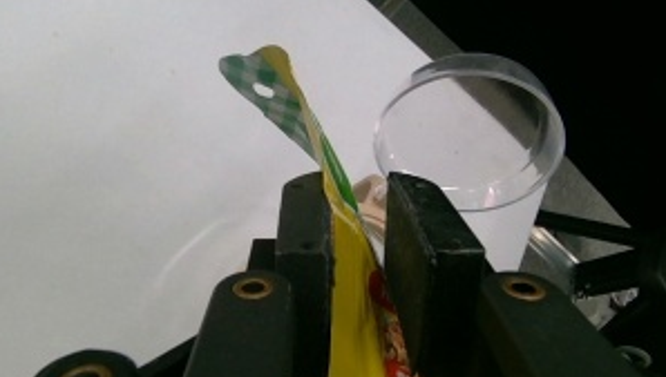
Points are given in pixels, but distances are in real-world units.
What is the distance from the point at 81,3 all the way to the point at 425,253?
0.319 metres

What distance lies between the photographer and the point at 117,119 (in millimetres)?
293

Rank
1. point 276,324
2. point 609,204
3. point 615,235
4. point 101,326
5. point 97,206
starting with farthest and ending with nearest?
point 609,204, point 615,235, point 97,206, point 101,326, point 276,324

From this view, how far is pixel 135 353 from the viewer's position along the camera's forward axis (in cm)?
25.0

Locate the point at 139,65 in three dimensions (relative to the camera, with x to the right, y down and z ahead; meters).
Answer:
(-0.127, -0.081, 0.314)

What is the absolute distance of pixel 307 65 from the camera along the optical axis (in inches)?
15.20

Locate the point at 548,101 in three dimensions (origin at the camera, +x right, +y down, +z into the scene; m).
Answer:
(0.082, -0.033, 0.190)

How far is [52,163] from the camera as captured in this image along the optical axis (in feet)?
0.868

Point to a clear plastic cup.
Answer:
(470, 141)

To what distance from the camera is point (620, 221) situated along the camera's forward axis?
150.8 centimetres

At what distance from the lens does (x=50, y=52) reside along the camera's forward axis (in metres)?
0.287

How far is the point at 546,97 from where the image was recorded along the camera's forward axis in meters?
0.190

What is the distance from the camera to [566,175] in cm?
152.1

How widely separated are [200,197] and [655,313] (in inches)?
14.06

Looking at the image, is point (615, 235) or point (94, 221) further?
point (615, 235)

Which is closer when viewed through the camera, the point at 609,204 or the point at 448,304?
the point at 448,304

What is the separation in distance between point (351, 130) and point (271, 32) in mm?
99

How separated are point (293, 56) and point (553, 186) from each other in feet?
4.574
